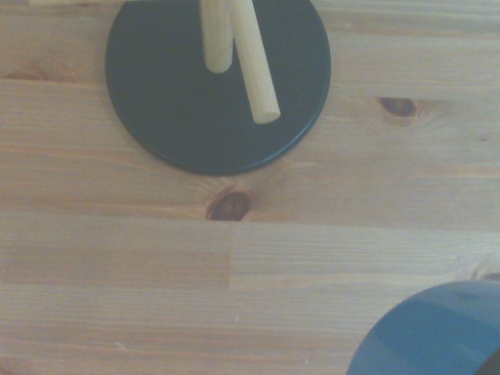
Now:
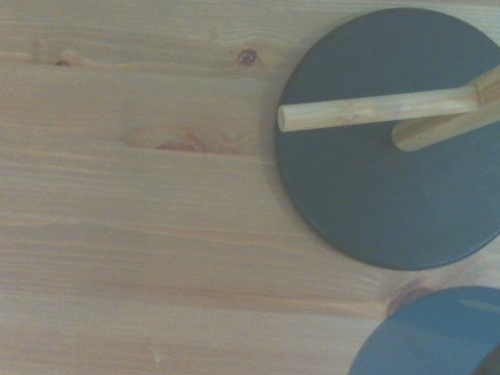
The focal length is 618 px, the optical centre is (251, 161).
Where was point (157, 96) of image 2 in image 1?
[4, 34]
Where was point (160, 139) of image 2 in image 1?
[7, 71]
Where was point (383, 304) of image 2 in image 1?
[203, 207]
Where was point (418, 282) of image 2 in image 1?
[233, 187]
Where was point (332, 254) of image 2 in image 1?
[158, 165]
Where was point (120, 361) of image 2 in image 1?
out of view
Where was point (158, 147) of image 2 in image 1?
[5, 77]
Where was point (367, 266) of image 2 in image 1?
[189, 175]
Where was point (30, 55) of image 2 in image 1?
out of view
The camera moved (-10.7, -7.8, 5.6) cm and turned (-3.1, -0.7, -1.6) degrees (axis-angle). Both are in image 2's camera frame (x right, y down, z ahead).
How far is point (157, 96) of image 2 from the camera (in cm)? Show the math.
In image 1: (4, 34)
Lens distortion: small
Corrected for the turn = (4, 34) rotated by (3.1, 0.7, 1.6) degrees = (14, -7)
Shift in x = 14 - 157 = -143 px
Pixels from centre = 14 - 251 = -237 px
Depth = (focal length · move right - pixels from centre · move ahead) / shift = (618 · (-10.7) - (-237) · 5.6) / (-143) = (-6612.6 - (-1327.2)) / (-143) = -5285.4 / (-143) = 37.0 cm
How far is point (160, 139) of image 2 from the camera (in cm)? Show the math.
In image 1: (7, 71)
Lens distortion: small
Corrected for the turn = (7, 71) rotated by (3.1, 0.7, 1.6) degrees = (16, 30)
Shift in x = 16 - 160 = -144 px
Pixels from centre = 16 - 251 = -235 px
Depth = (focal length · move right - pixels from centre · move ahead) / shift = (618 · (-10.7) - (-235) · 5.6) / (-144) = (-6612.6 - (-1316)) / (-144) = -5296.6 / (-144) = 36.8 cm
